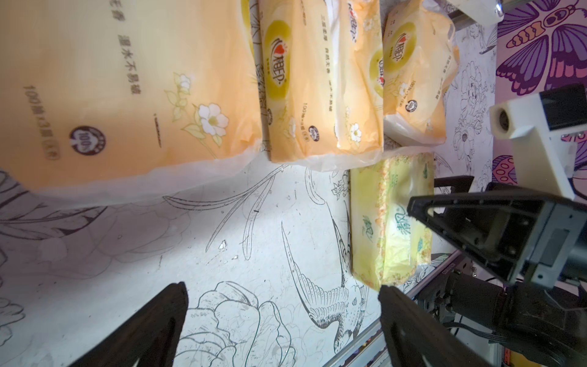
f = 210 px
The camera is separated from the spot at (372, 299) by 0.252 m.
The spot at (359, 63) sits 0.164 m from the camera.
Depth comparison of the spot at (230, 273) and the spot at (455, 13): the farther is the spot at (455, 13).
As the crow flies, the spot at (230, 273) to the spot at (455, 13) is 0.366 m.
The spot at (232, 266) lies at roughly 0.155 m from the camera.
